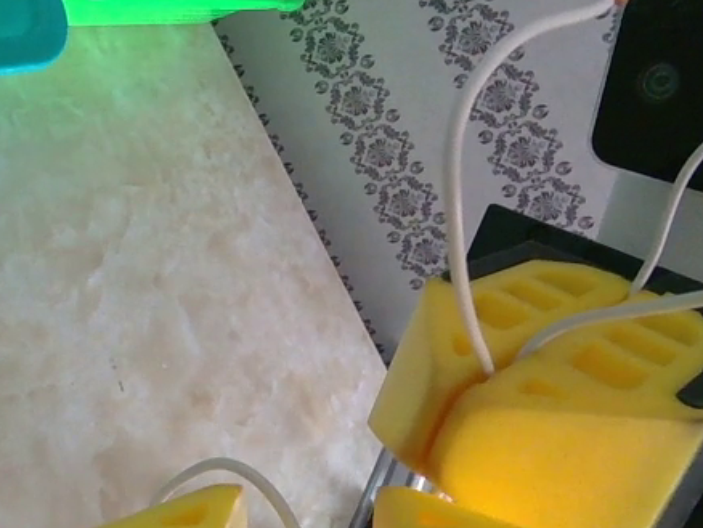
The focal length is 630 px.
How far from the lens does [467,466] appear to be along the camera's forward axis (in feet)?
0.30

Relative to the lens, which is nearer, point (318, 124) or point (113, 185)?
point (113, 185)

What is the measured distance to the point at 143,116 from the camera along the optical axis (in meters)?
0.46

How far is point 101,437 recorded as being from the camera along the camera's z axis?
332mm

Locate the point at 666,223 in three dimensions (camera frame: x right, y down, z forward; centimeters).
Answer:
(6.9, -0.9, 14.3)

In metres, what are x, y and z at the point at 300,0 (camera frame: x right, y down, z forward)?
(-0.045, -0.229, 0.553)

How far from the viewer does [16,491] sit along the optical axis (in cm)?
28.0

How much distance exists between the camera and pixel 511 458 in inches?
3.60

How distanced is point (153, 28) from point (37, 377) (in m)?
0.32

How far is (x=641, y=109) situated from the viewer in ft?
0.49

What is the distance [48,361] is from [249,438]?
16.6 centimetres

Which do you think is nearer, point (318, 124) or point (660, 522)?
point (660, 522)

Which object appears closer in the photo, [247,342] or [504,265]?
[504,265]

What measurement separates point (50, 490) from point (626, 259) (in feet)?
0.92

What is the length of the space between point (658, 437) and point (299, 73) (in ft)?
2.09

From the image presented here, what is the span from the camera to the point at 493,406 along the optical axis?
0.09m

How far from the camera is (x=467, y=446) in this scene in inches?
3.58

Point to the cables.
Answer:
(448, 201)
